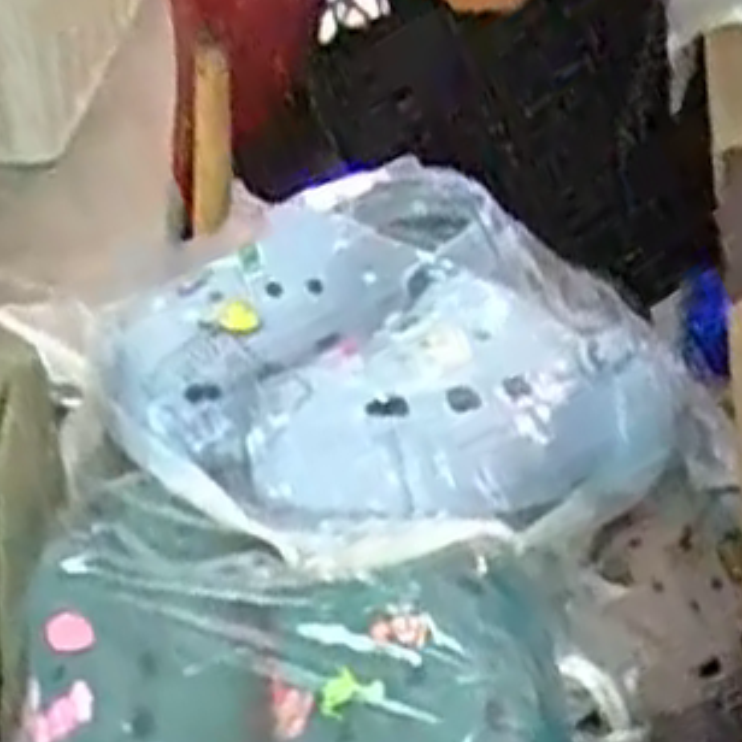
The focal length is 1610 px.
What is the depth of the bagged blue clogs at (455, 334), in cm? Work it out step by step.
Edge pixels: (107, 394), (709, 398)
True size ≈ 31.8 cm
Size in pixels = √((709 − 107)² + (398 − 394)²) = 602 px
Distance = focal length × true size / size in pixels = 1610 × 31.8 / 602 = 85.0 cm
